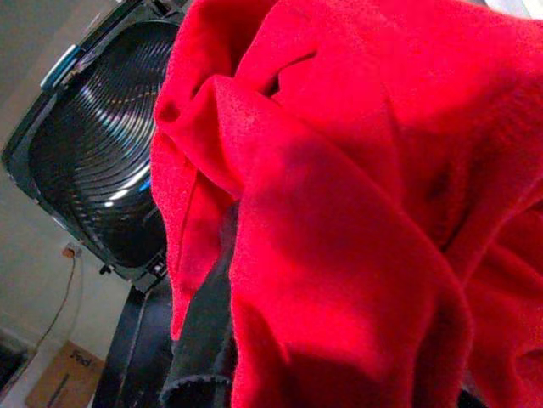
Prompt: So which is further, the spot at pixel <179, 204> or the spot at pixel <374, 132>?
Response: The spot at pixel <179, 204> sits farther back.

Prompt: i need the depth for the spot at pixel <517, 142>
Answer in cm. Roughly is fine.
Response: Somewhere near 6 centimetres.

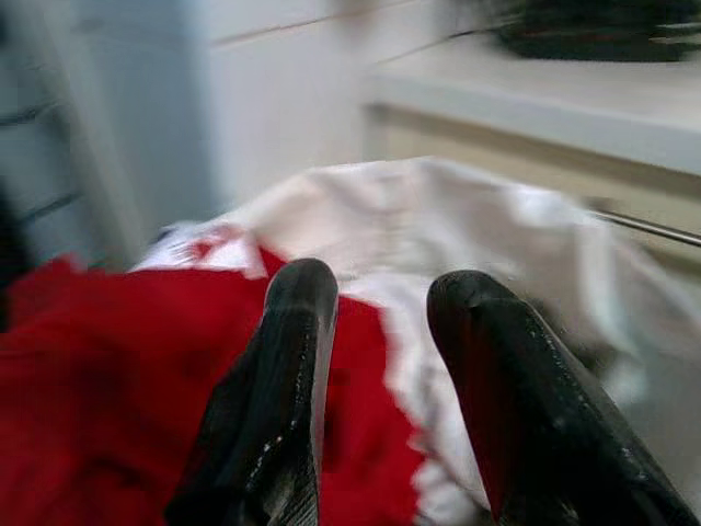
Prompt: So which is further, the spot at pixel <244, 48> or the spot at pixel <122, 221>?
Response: The spot at pixel <122, 221> sits farther back.

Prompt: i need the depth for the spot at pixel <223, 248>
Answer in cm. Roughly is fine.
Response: Somewhere near 28 centimetres.

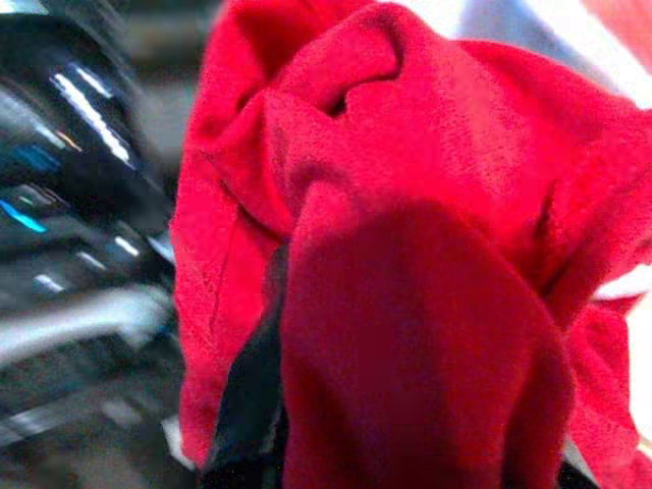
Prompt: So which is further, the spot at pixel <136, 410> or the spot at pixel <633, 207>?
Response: The spot at pixel <136, 410> sits farther back.

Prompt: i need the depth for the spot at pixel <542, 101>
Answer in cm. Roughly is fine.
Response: Somewhere near 8 centimetres.

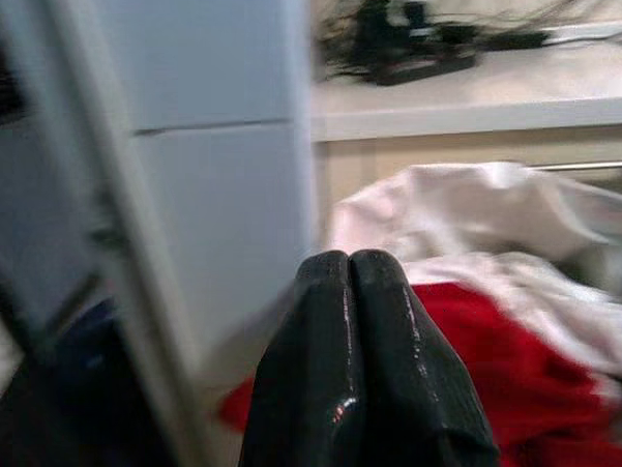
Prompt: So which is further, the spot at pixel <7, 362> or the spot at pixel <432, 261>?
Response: The spot at pixel <432, 261> sits farther back.

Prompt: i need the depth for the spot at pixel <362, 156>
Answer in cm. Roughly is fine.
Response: Somewhere near 56 centimetres.

